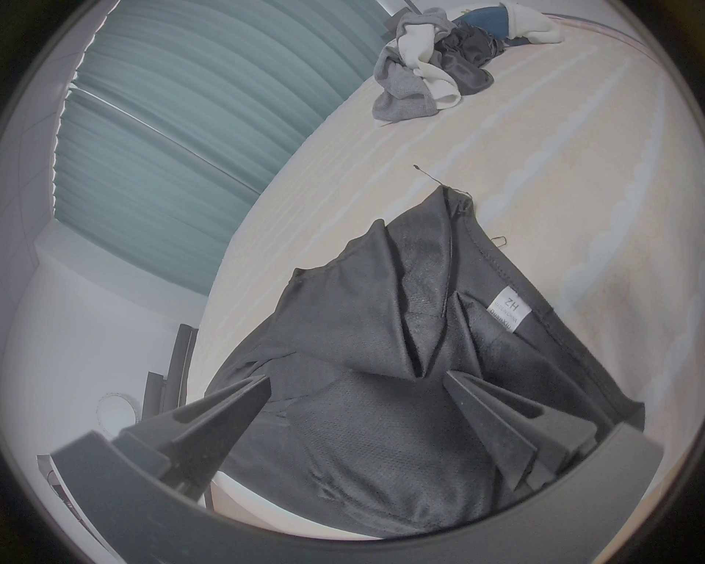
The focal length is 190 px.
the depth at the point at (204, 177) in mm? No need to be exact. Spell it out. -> One thousand one hundred ninety-one millimetres.
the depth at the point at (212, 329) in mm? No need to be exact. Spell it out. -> Five hundred ninety-nine millimetres.
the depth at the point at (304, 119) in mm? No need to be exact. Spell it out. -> One thousand eighty-five millimetres.
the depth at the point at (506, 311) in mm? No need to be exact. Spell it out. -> Eighty-four millimetres.
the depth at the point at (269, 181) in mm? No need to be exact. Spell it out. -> One thousand three hundred seventy millimetres.
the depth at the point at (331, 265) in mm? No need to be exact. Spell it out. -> Two hundred four millimetres.
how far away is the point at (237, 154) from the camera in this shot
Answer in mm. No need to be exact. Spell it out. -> One thousand one hundred forty-six millimetres.
